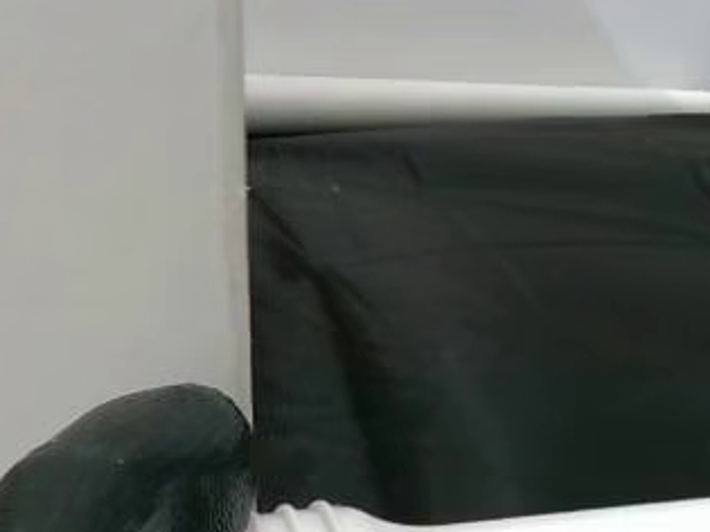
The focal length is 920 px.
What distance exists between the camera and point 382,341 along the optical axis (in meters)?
0.283

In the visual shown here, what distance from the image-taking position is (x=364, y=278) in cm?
34.0

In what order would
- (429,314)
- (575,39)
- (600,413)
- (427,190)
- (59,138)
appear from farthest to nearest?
(575,39) > (427,190) > (429,314) > (600,413) > (59,138)

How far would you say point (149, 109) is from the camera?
104mm

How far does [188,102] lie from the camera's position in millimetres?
105

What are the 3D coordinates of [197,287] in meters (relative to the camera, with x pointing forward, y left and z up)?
(0.110, 0.019, -0.003)

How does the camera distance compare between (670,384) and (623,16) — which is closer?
(670,384)

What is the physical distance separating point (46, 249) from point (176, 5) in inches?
1.20

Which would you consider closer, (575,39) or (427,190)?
(427,190)

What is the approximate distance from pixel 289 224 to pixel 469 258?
3.59 inches

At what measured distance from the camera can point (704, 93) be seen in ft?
2.262

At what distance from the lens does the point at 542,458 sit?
213mm

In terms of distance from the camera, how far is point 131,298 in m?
0.109

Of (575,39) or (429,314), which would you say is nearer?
(429,314)

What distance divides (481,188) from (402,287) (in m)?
0.148

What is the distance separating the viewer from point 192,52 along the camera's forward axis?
0.339ft

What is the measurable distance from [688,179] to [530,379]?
0.841 feet

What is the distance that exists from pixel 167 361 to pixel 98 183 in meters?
0.022

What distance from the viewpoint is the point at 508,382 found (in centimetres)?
25.2

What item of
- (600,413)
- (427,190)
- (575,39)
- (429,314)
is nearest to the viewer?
(600,413)

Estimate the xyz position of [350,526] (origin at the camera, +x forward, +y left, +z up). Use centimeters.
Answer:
(14.1, 0.1, -4.1)

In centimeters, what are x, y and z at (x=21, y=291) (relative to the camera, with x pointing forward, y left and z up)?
(10.7, 3.8, -0.3)

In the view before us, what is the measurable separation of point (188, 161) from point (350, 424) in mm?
139
